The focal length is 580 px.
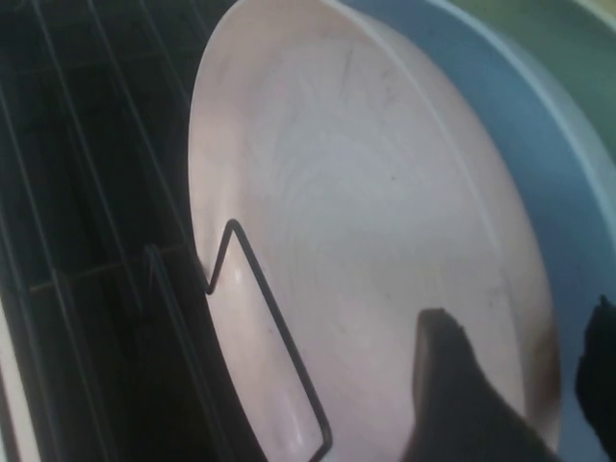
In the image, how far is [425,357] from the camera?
97 millimetres

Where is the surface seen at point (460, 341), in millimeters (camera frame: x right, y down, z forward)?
(27, 17, 97)

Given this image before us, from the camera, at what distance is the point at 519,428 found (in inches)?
2.82

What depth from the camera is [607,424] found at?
0.359 feet

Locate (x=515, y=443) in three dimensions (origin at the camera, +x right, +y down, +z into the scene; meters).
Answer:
(0.025, 0.024, 0.068)

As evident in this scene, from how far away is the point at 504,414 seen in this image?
7.5 cm

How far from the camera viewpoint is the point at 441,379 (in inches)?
3.34

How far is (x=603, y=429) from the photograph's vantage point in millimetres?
111

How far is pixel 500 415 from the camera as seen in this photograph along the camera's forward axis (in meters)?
0.07

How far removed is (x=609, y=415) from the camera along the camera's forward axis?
0.357ft

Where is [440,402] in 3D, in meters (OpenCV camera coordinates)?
(0.019, 0.022, 0.079)

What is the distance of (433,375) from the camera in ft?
0.28
